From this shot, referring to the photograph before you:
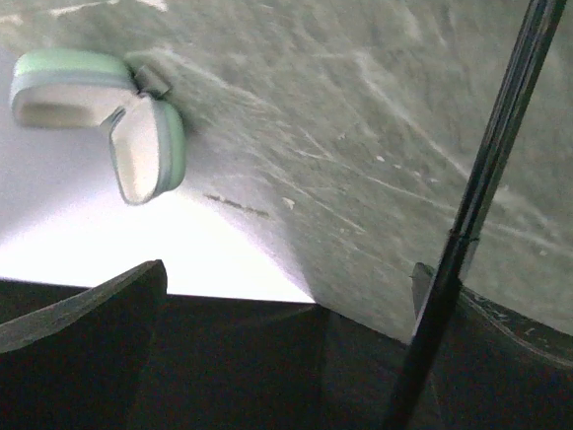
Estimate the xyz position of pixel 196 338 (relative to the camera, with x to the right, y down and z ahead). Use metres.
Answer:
(-0.129, 0.179, 0.620)

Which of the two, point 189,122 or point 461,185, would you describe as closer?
point 461,185

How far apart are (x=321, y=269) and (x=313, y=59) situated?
0.324m

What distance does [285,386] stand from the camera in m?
0.649

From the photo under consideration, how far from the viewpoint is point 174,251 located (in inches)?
24.26

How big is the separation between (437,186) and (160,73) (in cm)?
18.7

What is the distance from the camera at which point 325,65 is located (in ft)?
0.597

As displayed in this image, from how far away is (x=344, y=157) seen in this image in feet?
0.785

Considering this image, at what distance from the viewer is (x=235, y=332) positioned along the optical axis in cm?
64.5

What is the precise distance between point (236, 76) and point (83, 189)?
1.133 ft

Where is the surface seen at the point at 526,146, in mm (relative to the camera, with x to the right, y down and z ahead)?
(91, -26, 156)

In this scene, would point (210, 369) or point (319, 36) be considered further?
point (210, 369)

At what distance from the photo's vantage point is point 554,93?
5.16 inches

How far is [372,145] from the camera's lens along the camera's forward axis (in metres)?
0.214

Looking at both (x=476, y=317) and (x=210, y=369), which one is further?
(x=210, y=369)

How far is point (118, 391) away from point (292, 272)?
46.8 centimetres

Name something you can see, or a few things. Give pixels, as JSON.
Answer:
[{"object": "mint-green clamshell case", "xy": [101, 117]}]

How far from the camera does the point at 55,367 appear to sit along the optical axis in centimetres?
8.5
